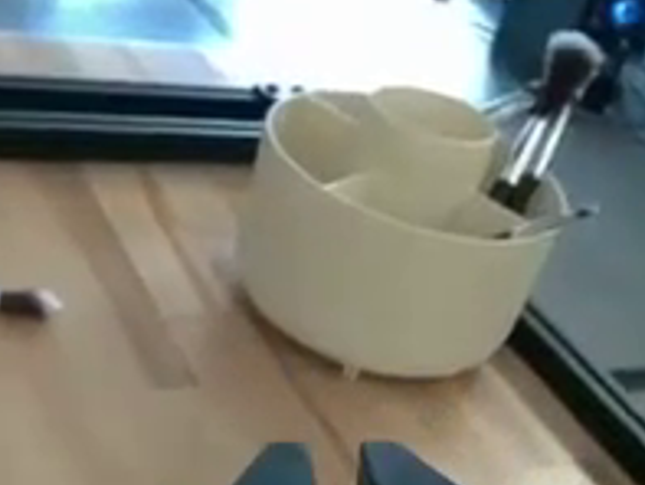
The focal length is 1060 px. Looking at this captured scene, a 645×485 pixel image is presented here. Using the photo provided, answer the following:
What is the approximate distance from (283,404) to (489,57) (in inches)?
130.28

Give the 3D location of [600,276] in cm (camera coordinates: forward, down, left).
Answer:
(258.5, 8.5, -65.8)

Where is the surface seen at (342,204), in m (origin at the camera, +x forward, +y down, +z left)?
(0.460, -0.016, -0.008)

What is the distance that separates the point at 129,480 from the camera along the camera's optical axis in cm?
40.6

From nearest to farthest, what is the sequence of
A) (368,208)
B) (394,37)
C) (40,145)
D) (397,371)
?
(368,208) < (397,371) < (40,145) < (394,37)

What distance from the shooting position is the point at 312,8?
3.606m

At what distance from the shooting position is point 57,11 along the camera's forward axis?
2997 millimetres

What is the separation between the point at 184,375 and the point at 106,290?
6.8cm

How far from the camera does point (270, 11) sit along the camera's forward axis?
11.369 feet

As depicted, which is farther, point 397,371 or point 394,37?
point 394,37

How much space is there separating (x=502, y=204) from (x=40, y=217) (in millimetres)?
235

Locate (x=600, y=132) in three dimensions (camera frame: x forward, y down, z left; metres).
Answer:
(3.454, -0.341, -0.872)

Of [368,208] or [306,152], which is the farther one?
[306,152]

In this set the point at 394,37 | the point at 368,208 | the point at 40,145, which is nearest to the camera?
the point at 368,208

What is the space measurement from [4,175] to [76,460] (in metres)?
0.223

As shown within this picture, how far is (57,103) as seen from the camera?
640mm

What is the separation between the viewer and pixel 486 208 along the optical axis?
1.651ft

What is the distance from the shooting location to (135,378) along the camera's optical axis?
1.510 ft

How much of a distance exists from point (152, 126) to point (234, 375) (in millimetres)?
211

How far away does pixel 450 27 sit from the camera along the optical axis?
12.575 feet

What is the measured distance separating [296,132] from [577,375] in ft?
0.601

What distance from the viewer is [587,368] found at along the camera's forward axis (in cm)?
54.0
